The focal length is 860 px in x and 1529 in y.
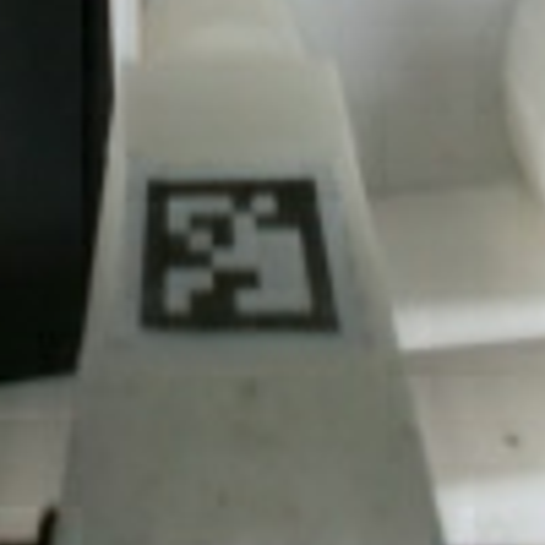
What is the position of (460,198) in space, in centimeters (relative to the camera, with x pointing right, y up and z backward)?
(3.4, 0.8, -16.4)

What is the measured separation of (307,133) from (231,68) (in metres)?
0.01

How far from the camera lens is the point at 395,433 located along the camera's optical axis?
0.07 metres

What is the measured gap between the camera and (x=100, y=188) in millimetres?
158

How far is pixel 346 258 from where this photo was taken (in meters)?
0.09

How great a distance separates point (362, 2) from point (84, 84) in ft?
0.17

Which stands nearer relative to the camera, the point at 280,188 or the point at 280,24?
the point at 280,188

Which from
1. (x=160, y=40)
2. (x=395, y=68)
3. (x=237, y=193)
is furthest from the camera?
(x=395, y=68)

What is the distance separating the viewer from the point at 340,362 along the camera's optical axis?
0.258 ft

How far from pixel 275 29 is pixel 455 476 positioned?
53 millimetres

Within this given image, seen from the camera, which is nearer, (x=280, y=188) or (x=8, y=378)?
(x=280, y=188)

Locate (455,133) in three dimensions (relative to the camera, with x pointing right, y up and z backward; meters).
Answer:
(0.034, 0.015, -0.164)

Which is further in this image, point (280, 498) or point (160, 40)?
point (160, 40)

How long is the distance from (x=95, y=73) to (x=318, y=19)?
41 mm

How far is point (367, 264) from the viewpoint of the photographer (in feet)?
0.28

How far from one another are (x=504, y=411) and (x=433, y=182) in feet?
0.09

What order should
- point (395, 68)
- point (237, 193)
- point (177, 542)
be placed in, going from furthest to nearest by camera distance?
point (395, 68), point (237, 193), point (177, 542)

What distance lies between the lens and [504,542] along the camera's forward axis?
0.15 metres

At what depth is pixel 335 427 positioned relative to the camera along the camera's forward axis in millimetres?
74

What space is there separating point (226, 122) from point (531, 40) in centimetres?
7.3

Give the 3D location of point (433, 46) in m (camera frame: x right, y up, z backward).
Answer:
(0.029, 0.023, -0.159)

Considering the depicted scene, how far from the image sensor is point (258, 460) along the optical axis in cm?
7.1

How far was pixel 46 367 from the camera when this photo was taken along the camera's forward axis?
0.546ft
